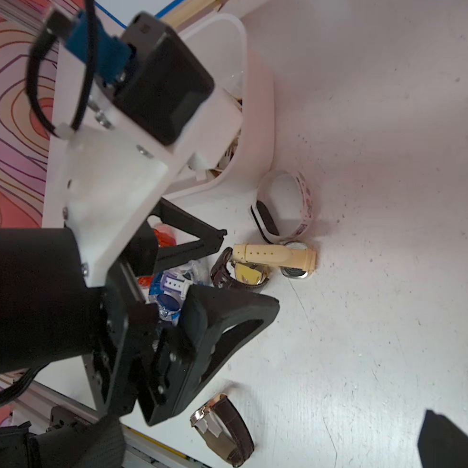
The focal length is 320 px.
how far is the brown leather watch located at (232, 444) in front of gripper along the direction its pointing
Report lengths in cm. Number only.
14.6
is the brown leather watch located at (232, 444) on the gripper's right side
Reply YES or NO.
NO
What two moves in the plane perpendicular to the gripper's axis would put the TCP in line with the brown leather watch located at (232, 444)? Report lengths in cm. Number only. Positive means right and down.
[-4.8, 22.2]
